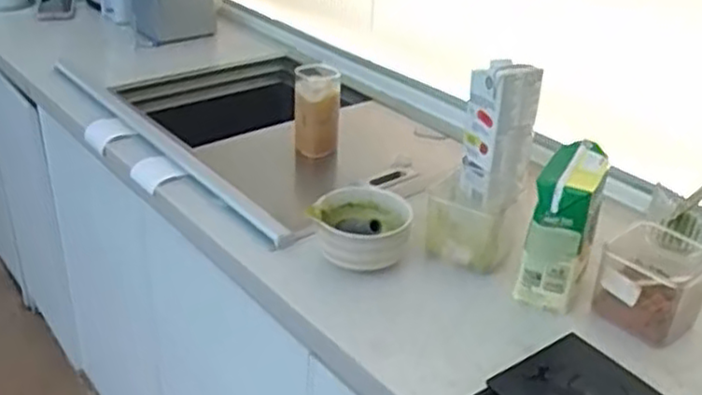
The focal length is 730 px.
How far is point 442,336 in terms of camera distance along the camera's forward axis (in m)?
0.82

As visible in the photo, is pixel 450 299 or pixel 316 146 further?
pixel 316 146

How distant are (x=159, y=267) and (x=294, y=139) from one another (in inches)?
20.54

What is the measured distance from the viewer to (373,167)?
3.891ft

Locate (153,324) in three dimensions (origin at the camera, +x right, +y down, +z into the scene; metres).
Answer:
(-0.437, 0.281, 1.622)

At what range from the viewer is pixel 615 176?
1047 mm

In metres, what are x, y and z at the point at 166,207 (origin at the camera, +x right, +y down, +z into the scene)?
(-0.267, 0.015, 1.059)

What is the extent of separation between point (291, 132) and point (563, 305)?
0.55 m

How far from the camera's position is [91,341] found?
1.75 m

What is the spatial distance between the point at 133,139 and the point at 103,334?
27.70 inches

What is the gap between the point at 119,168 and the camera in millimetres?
1188

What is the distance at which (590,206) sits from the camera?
2.668 ft

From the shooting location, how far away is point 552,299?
2.770 feet

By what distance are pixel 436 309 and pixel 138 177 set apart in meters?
0.51

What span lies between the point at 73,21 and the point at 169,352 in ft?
2.54

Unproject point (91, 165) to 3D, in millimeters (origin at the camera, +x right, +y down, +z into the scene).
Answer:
(-542, -66, 1532)

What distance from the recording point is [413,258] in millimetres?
932

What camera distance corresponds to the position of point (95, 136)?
1235 mm

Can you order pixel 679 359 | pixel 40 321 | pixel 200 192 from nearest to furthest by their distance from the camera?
pixel 679 359 < pixel 200 192 < pixel 40 321

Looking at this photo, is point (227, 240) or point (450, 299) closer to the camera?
point (450, 299)

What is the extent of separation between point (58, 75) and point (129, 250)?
1.290 feet

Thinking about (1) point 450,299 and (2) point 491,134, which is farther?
(2) point 491,134

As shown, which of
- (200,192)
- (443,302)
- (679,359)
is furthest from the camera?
(200,192)
